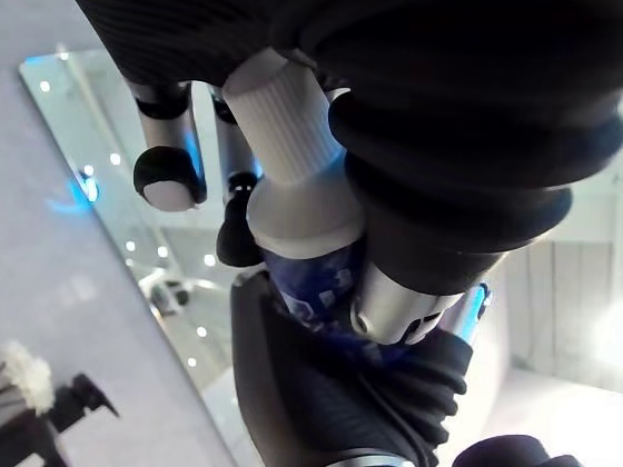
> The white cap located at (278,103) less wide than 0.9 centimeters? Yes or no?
No
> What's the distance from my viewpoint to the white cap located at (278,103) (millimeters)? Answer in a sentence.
From the viewpoint of this photo, the white cap located at (278,103) is 82 millimeters away.
